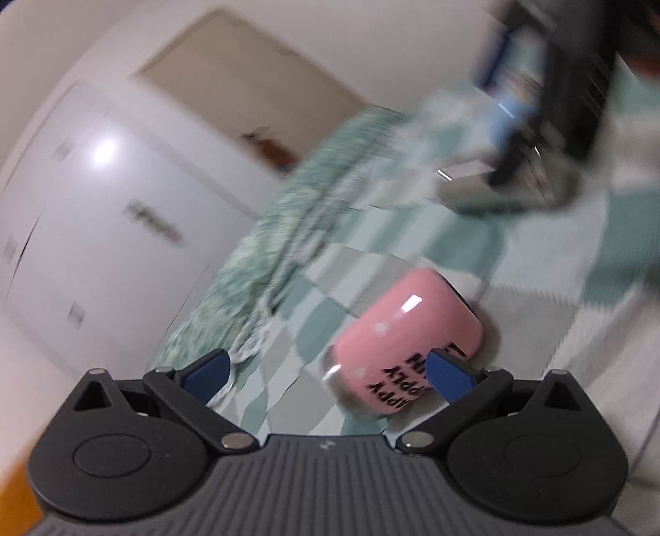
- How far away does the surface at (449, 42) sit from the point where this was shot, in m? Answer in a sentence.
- The camera's distance to the surface at (449, 42) comes out to 1.23 m.
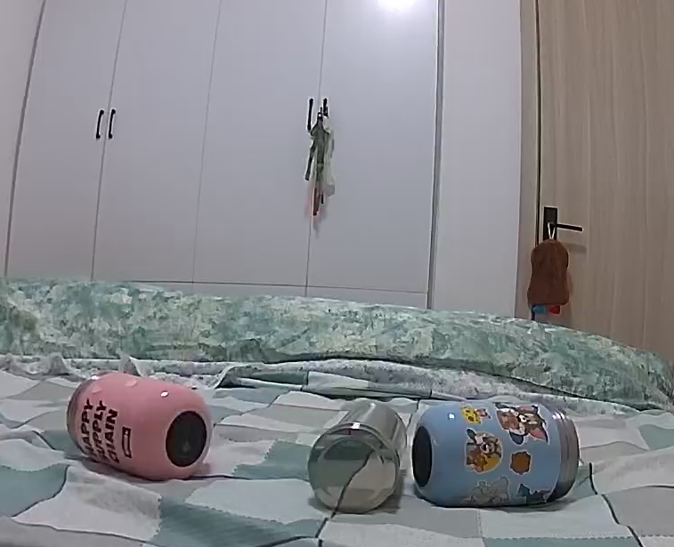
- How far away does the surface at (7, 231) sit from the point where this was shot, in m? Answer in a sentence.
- The camera's distance to the surface at (7, 231) comes out to 2.58 m.
